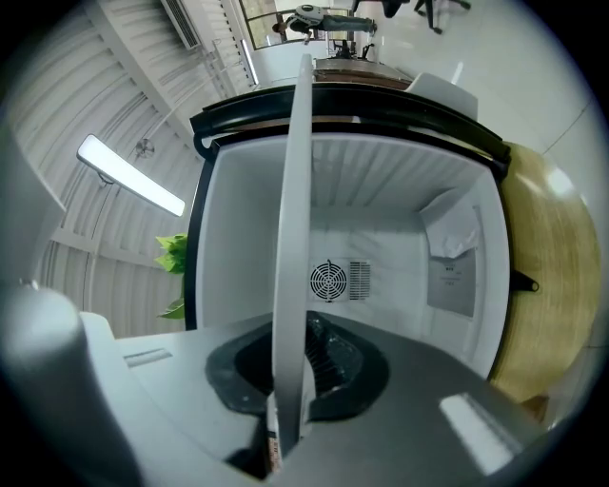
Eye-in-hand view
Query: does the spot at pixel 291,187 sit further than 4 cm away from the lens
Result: yes
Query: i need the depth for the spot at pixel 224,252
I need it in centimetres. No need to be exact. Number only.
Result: 17
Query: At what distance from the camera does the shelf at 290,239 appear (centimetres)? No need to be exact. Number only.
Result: 7
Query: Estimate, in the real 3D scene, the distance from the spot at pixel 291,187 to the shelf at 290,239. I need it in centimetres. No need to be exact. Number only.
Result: 3
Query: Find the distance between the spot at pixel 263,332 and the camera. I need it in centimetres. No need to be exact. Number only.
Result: 7
